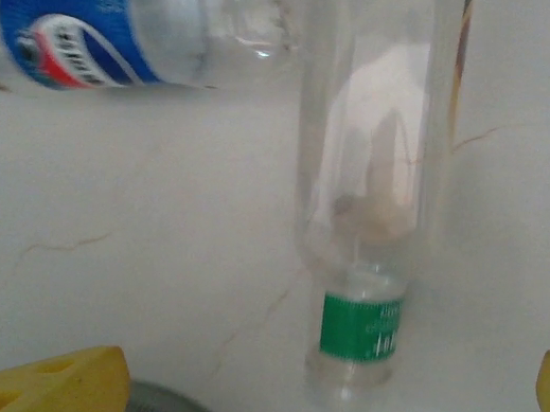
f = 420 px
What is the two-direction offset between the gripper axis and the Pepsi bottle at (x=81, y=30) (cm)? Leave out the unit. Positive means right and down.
[-11.1, -6.6]
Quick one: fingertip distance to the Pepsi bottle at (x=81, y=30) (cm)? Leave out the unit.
18.4
